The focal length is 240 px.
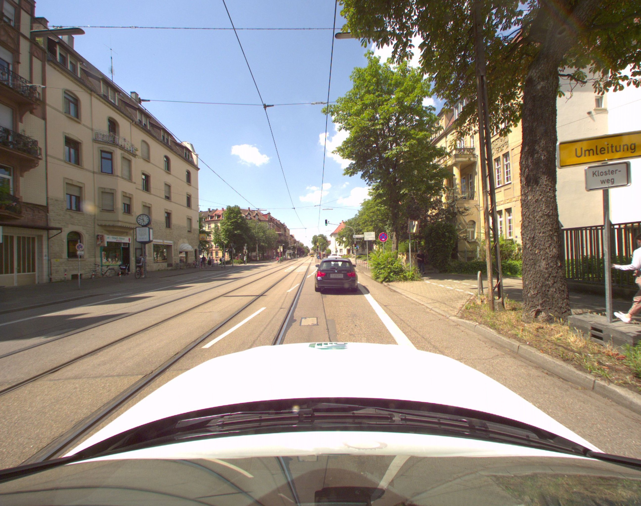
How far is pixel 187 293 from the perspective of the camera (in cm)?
1064

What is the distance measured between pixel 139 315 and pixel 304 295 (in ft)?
16.4

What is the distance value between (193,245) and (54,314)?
30.4 meters

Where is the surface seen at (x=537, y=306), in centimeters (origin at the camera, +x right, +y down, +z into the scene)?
(387, 99, 437)

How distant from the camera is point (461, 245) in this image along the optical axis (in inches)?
799

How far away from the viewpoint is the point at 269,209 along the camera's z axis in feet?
123

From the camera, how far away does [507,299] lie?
19.8 ft

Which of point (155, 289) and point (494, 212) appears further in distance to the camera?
point (155, 289)

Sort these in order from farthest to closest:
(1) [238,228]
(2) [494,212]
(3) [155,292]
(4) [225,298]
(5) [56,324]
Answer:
1. (1) [238,228]
2. (3) [155,292]
3. (4) [225,298]
4. (5) [56,324]
5. (2) [494,212]

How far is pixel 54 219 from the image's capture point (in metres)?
16.5

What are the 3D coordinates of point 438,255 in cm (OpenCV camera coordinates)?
(729, 28, 1537)

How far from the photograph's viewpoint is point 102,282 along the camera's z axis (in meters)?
16.8

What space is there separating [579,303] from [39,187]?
27448 millimetres

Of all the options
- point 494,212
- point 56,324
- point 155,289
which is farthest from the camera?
point 155,289

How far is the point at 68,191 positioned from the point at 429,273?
1046 inches

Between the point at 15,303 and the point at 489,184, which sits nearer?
the point at 489,184

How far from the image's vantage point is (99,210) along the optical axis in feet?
64.5

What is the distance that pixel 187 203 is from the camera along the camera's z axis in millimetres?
34981

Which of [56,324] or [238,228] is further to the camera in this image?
[238,228]

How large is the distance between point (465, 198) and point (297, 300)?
21.2 metres

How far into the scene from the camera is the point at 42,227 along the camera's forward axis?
15.0 metres

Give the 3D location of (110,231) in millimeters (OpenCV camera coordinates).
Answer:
(-18440, -1696, 20626)

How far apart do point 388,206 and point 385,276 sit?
388 centimetres
